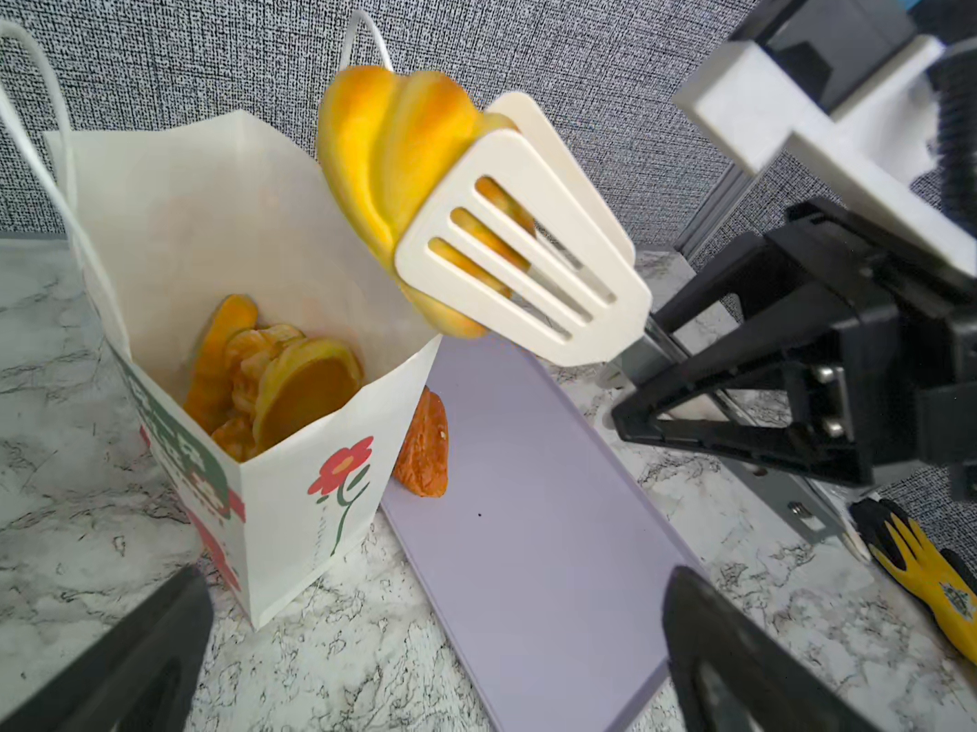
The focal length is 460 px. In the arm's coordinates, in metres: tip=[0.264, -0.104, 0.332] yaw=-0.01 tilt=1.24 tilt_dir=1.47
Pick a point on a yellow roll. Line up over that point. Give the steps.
Yellow roll: at (389, 155)
Going straight down, the gripper lands: below the picture
Offset right in the picture ~ -0.021 m
Offset up in the picture ~ 0.103 m
Picture right, in the arm's axes = (cos(yaw), sin(yaw)) = (cos(-0.01), sin(-0.01)) = (1.000, -0.010)
Picture up, in the arm's axes = (-sin(yaw), cos(yaw)) = (0.010, 1.000)
Move = offset right * picture right + offset up * picture up = -0.021 * (1.000, -0.010) + 0.103 * (0.010, 1.000) = (-0.020, 0.103) m
Goal = tip + move = (0.264, -0.104) + (-0.020, 0.103) = (0.244, -0.001) m
Length of the move = sqrt((-0.020)**2 + 0.103**2) = 0.105 m
Already lined up (within 0.02 m)? 0.105 >= 0.02, so no
